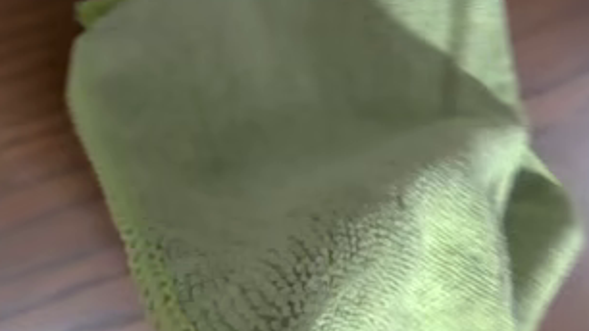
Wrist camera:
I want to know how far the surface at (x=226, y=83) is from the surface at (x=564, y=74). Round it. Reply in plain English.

Around 19 cm.

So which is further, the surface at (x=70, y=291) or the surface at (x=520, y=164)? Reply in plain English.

The surface at (x=520, y=164) is further away.

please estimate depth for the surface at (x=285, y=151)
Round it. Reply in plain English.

Close to 19 cm.

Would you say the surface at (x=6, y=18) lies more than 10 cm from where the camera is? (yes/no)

Yes

